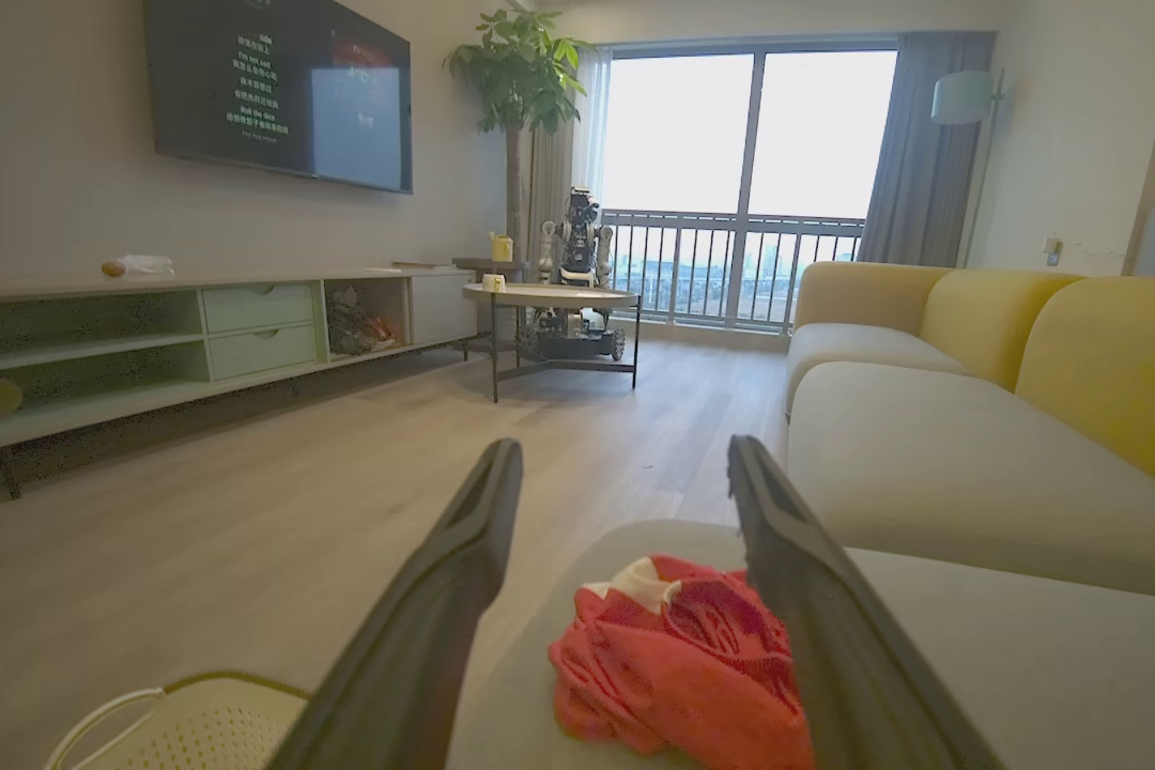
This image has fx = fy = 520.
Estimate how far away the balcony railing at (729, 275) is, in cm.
395.1
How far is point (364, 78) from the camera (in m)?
2.34
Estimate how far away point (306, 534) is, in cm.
120.4
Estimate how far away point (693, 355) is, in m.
3.55
